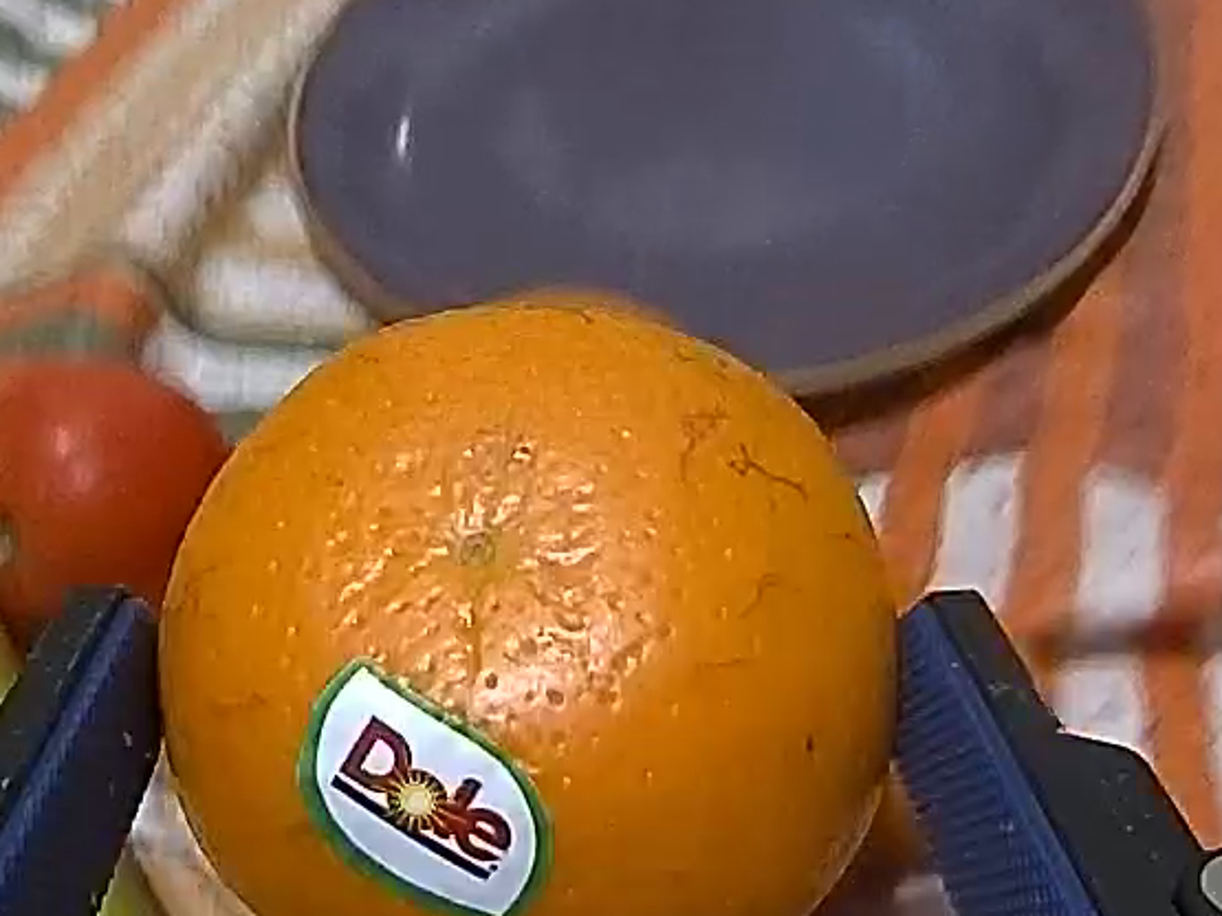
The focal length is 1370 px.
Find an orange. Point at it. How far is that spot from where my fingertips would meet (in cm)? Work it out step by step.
Where the fingertips would meet: at (526, 656), depth ≈ 12.9 cm
Orange: at (525, 615), depth ≈ 9.7 cm
Forward = object depth − fingertip depth = 9.7 − 12.9 = -3.2 cm
Right of the fingertips ≈ 0.0 cm
Down from the fingertips ≈ -1.2 cm
Distance = √(forward² + right² + down²) = √((-3.2)² + 0.0² + (-1.2)²) = 3.4 cm
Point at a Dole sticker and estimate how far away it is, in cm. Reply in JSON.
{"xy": [439, 815], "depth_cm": 9.2}
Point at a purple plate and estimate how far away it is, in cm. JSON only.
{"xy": [793, 89], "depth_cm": 30.1}
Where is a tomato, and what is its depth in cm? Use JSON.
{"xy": [84, 467], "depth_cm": 19.8}
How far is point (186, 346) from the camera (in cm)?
27.4
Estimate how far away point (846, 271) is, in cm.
24.8
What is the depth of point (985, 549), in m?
0.193
